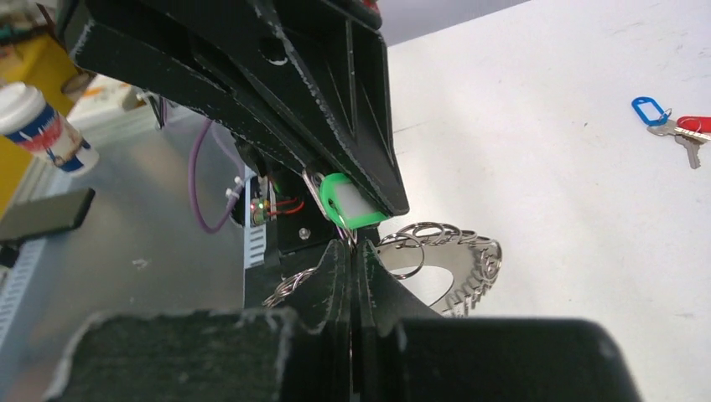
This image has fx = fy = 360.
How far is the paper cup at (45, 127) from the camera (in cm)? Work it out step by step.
Real size ~ 7.3 cm
Edges: (24, 148), (60, 114)
Size in pixels = sqrt((60 - 24)**2 + (148 - 114)**2) = 50 px
Depth = focal length * real size / size in pixels = 360 * 7.3 / 50 = 52.6 cm
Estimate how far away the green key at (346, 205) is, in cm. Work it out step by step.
Real size ~ 2.4 cm
Edges: (322, 181), (366, 225)
Size in pixels = sqrt((366 - 322)**2 + (225 - 181)**2) = 62 px
Depth = focal length * real size / size in pixels = 360 * 2.4 / 62 = 13.9 cm
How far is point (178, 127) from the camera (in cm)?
64.6
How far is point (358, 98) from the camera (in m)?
0.154
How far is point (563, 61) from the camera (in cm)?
49.7
